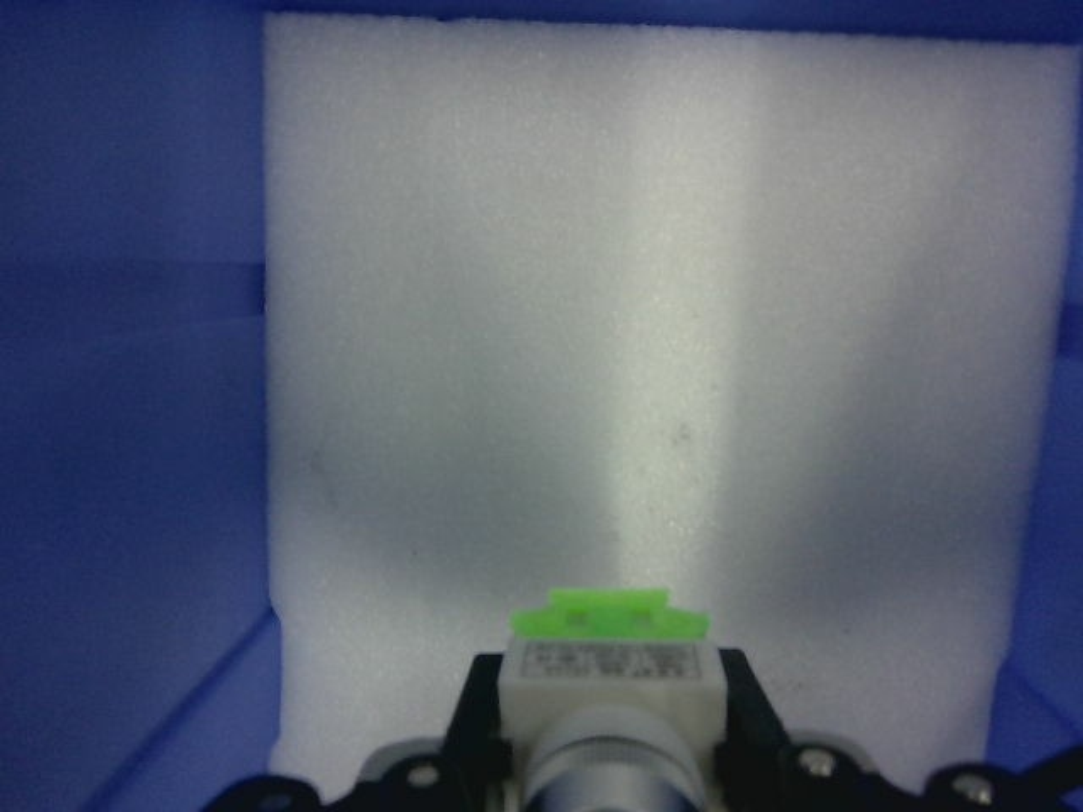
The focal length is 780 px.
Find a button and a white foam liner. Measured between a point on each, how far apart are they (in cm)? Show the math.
Button: at (606, 679), depth ≈ 13.4 cm
White foam liner: at (642, 339), depth ≈ 19.2 cm
Difference across the image ≈ 6.5 cm
Depth difference = 19.2 - 13.4 = 5.8 cm
Distance = sqrt(difference across the image^2 + depth difference^2) = sqrt(6.5^2 + 5.8^2) = 8.7 cm
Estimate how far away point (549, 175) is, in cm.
18.6
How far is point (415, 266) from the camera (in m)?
0.191
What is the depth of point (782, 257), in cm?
18.7
